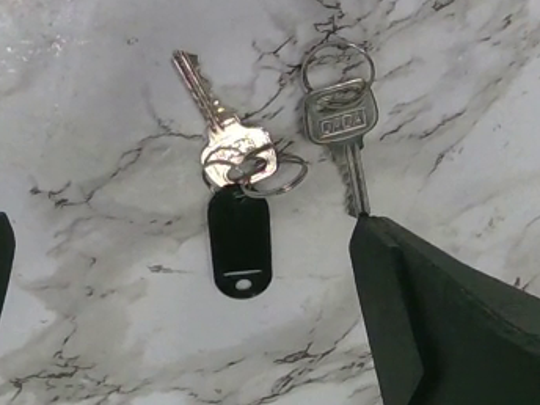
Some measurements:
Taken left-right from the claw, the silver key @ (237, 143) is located 1.7cm right.
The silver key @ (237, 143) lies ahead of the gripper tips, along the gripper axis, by 5.7cm.
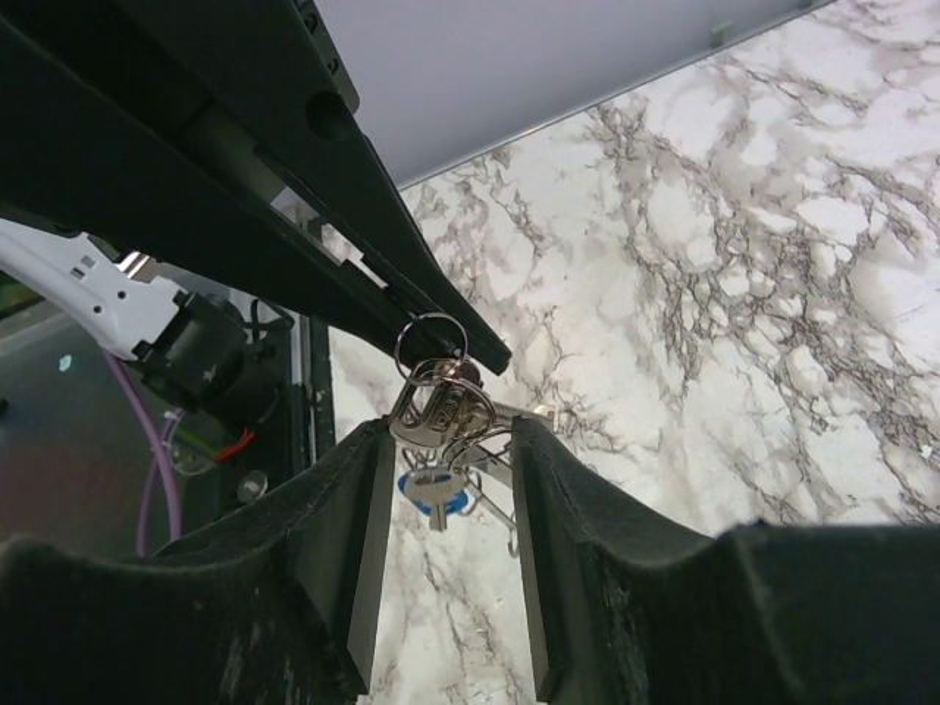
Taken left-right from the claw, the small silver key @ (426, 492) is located 0.7cm left.
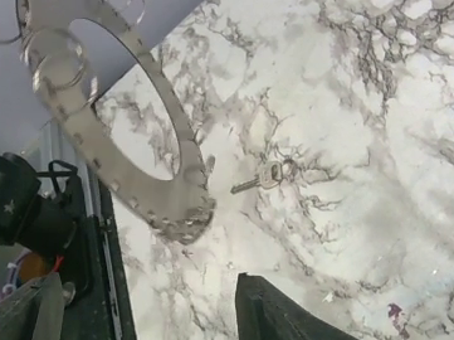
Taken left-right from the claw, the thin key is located 9.9cm right.
